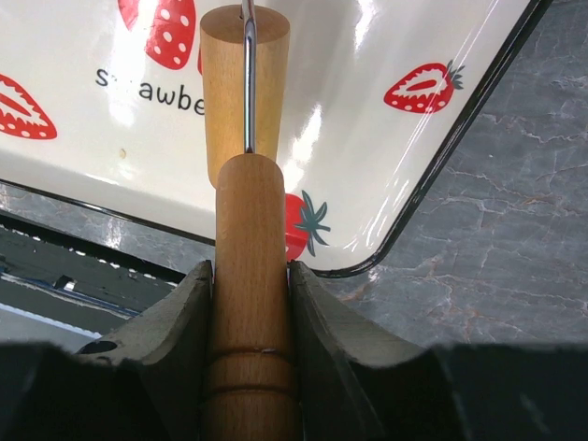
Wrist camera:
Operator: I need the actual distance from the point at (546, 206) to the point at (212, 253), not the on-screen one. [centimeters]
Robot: 25.6cm
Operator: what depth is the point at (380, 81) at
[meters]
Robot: 0.250m
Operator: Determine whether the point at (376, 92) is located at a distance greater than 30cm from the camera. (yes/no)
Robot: No
